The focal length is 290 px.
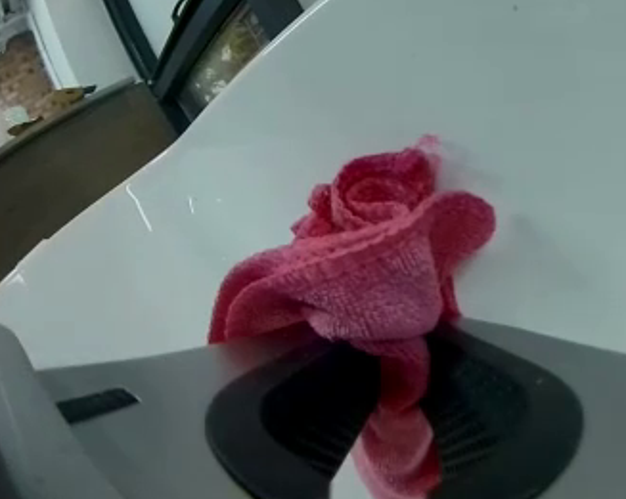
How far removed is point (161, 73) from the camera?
110.9 centimetres

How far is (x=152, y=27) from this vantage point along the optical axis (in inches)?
38.97

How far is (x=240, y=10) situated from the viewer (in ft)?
2.29

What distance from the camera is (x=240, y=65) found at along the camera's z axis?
2.886ft

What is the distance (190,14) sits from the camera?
75.2cm

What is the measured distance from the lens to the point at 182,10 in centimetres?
74.3

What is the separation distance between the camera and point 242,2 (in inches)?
26.19

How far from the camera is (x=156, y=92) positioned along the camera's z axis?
124.1 centimetres
